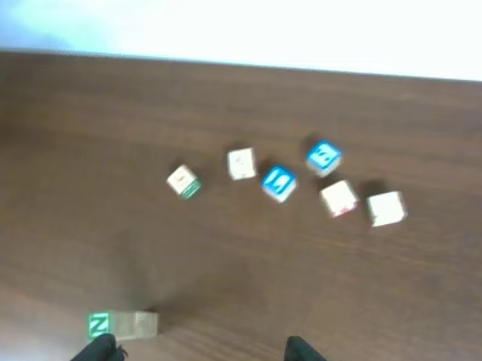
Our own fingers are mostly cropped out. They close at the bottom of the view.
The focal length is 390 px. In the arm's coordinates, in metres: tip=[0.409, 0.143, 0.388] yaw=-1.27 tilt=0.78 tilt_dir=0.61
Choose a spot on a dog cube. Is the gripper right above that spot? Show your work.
Dog cube: at (324, 156)
Spot straight below the gripper: (297, 338)
Error right in the image: about 0.050 m
Error up in the image: about 0.217 m
Image right, in the arm's axes = (cos(yaw), sin(yaw)) = (cos(-1.27), sin(-1.27)) = (0.296, -0.955)
Image up, in the arm's axes = (-sin(yaw), cos(yaw)) = (0.955, 0.296)
Move = error right * image right + error up * image up = 0.050 * (0.296, -0.955) + 0.217 * (0.955, 0.296) = (0.222, 0.016) m
Goal = tip + move = (0.409, 0.143) + (0.222, 0.016) = (0.631, 0.159) m
Distance to move = sqrt(0.222^2 + 0.016^2) = 0.223 m
Lined up (within 0.02 m)? 0.223 >= 0.02, so no
